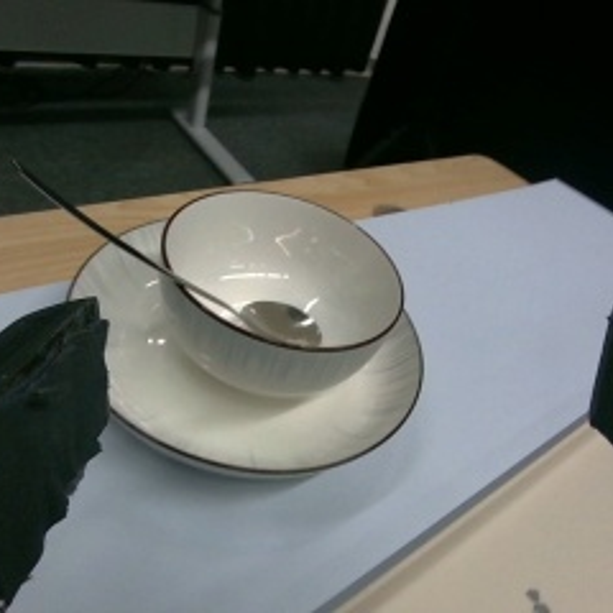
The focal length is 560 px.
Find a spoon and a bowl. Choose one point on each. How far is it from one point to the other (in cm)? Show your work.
Spoon: at (269, 317), depth ≈ 28.8 cm
Bowl: at (259, 246), depth ≈ 29.4 cm
Gap in the image plane ≈ 3.8 cm
Depth gap = 29.4 - 28.8 = 0.6 cm
Straight-line distance = √(gap in the image plane² + depth gap²) = √(3.8² + 0.6²) = 3.8 cm
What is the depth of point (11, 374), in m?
0.067
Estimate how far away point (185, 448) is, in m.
0.234
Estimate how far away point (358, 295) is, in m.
0.284
